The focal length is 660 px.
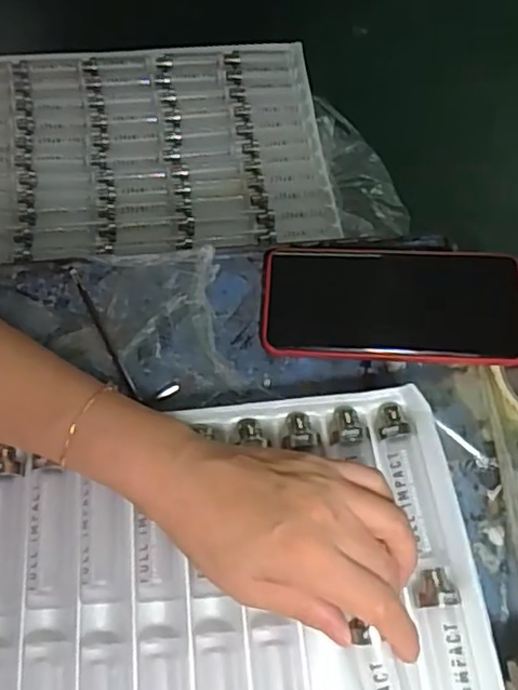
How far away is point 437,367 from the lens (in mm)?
419

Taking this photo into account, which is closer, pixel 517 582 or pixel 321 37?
pixel 517 582

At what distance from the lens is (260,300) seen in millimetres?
437

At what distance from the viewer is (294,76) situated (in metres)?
0.85

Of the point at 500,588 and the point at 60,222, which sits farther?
the point at 60,222

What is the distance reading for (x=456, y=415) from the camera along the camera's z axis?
408 millimetres

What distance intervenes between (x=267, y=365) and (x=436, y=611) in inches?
6.56

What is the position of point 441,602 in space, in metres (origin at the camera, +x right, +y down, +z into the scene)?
(0.089, 0.125, 0.328)

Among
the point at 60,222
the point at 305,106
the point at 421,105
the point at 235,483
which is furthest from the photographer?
the point at 421,105

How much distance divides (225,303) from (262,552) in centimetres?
19.1

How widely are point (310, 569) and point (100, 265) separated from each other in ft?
0.82

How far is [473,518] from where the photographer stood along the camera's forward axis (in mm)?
383

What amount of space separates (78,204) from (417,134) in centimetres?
92.6

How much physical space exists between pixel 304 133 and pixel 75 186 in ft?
0.94

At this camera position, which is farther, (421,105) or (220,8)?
(220,8)

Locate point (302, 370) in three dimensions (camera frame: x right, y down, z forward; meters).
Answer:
(0.027, 0.016, 0.417)

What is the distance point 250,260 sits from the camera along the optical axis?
448 millimetres

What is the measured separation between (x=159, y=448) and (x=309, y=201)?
1.672ft

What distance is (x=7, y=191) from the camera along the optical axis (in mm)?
728

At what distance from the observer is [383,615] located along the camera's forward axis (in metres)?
0.29

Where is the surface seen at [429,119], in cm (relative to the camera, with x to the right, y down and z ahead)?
(36.8, -48.7, 141.6)

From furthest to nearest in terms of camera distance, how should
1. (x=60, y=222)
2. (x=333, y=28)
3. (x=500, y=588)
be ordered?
1. (x=333, y=28)
2. (x=60, y=222)
3. (x=500, y=588)

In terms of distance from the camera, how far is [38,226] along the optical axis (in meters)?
0.72
